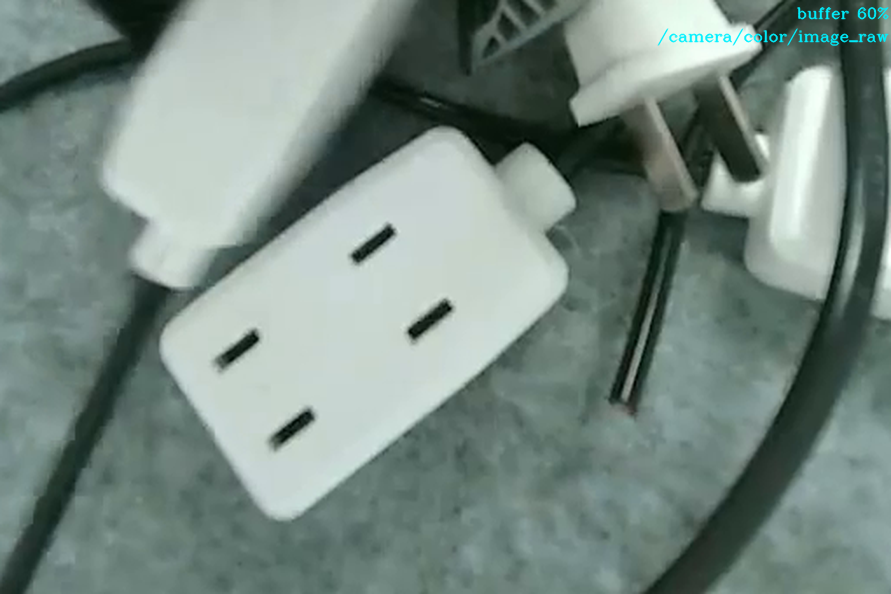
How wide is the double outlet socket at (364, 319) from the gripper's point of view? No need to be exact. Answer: Approx. 3 cm
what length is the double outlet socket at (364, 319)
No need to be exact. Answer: Approx. 6 cm
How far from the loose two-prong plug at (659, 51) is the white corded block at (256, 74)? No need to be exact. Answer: Approx. 5 cm
